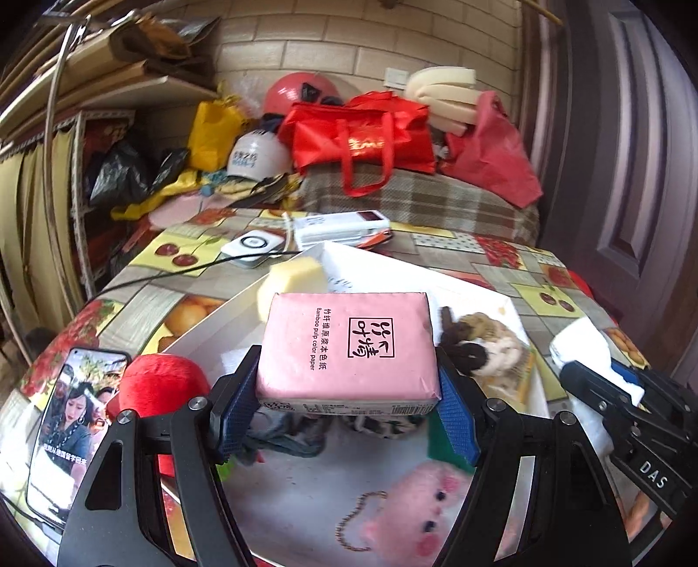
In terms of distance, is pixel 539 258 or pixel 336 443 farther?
pixel 539 258

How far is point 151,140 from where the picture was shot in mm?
669

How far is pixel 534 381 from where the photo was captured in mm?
162

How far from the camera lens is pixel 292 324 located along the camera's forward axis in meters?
0.107

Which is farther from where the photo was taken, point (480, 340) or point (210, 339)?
point (210, 339)

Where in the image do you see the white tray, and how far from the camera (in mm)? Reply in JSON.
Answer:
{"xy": [457, 288], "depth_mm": 293}

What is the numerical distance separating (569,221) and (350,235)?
819 mm

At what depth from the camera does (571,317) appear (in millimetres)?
333

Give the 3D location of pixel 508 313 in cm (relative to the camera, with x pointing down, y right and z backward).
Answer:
(3.2, 18.5, -26.3)

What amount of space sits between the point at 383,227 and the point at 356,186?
11.22 inches

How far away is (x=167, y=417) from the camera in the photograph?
6.8 centimetres

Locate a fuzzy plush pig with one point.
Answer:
(419, 514)

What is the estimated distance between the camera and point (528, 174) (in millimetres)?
589

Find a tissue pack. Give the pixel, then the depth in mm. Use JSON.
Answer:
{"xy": [349, 345], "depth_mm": 99}

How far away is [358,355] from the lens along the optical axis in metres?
0.097

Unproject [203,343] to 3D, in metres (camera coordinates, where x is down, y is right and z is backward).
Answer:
(0.041, -0.102, -0.172)

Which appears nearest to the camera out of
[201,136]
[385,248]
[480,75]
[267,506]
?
[267,506]

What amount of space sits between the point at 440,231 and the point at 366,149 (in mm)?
265

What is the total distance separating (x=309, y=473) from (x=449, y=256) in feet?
1.444

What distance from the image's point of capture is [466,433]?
6.7cm
